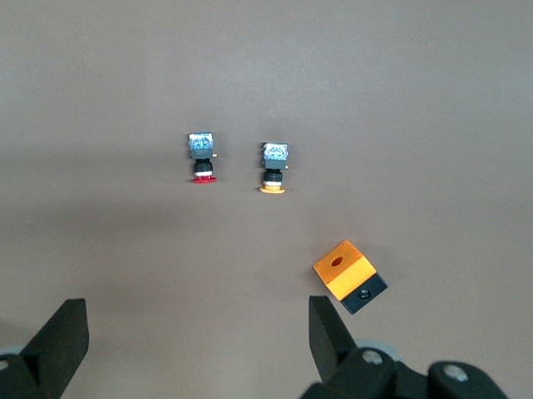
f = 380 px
Holding the orange block @ <348, 276> in place, does the gripper have to shift left to align with it horizontally? True or false?
False.
Which direction in the image, down or up, should the orange block @ <348, 276> be moved toward the yellow-capped push button @ <272, 170>?
up
In the camera image, which side of the hand is the yellow-capped push button @ <272, 170> on: right or left?
right
